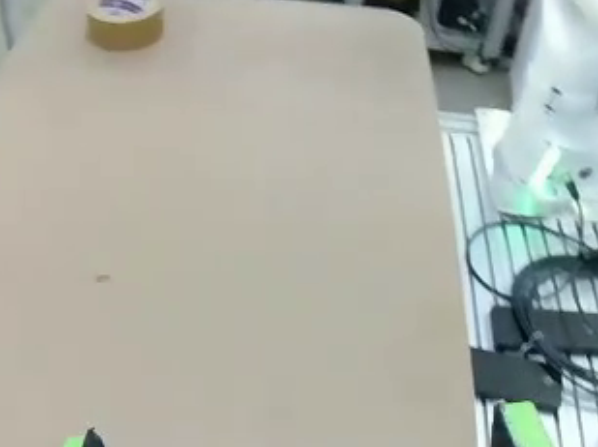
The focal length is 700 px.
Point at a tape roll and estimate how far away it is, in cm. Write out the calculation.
Location: (124, 18)
Edges: (88, 21), (163, 21)
Size in the image = 163 − 88 = 75 px
True size ≈ 10.7 cm
Distance = focal length × true size ÷ size in the image = 700 × 10.7 ÷ 75 = 99.9 cm
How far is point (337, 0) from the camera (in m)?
2.546
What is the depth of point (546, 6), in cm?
84.5
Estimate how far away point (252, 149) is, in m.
0.814
